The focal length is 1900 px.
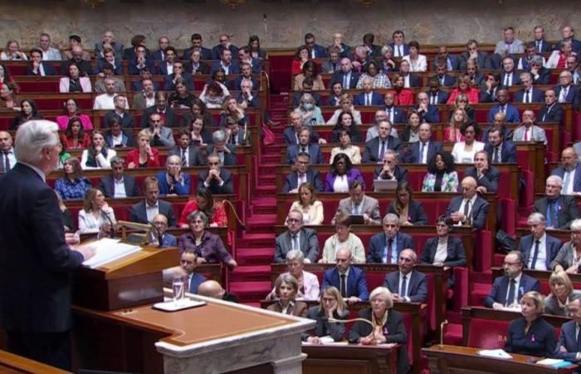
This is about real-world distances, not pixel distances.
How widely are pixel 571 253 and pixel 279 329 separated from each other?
19.8 ft

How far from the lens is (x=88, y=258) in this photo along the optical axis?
425cm

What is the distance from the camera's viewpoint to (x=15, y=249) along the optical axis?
4.10 m

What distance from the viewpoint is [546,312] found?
8.81 meters

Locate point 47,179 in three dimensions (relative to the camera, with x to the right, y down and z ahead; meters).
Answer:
(-1.51, -0.04, 11.86)

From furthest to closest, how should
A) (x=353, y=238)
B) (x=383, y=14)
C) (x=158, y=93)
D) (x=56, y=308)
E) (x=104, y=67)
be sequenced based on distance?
(x=383, y=14) > (x=104, y=67) > (x=158, y=93) > (x=353, y=238) > (x=56, y=308)

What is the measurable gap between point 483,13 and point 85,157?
8.58 meters

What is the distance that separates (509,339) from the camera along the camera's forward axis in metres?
8.23

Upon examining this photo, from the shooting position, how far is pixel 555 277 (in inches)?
337

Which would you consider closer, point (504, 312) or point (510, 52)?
point (504, 312)

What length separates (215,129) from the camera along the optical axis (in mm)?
13977

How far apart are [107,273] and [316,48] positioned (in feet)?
48.5

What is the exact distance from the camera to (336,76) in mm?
16406

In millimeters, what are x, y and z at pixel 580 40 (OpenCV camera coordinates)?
(2958, -1494, 19422)

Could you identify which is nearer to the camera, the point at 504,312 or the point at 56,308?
the point at 56,308

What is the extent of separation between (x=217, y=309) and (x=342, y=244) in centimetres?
633

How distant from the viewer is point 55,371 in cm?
331

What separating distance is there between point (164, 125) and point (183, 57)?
4.01 metres

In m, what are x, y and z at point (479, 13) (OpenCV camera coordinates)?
(2.02, -1.85, 20.36)

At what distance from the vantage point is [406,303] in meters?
8.91

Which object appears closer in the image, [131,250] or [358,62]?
[131,250]

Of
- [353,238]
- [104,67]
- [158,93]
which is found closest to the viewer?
[353,238]

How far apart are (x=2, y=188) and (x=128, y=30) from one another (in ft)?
54.4
